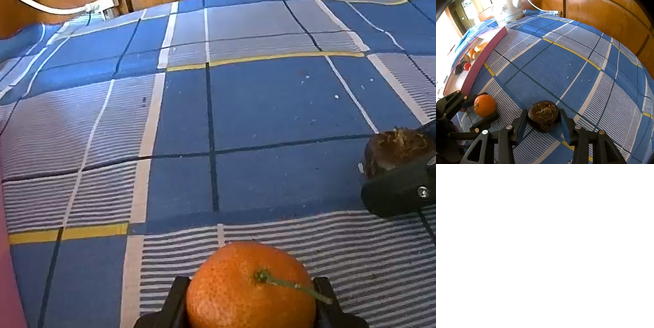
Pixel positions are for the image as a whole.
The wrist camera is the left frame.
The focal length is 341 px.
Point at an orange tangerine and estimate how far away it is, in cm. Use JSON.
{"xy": [251, 304], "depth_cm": 8.9}
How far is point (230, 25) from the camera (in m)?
0.314
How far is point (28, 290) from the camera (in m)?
0.127
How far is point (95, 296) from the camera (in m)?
0.126
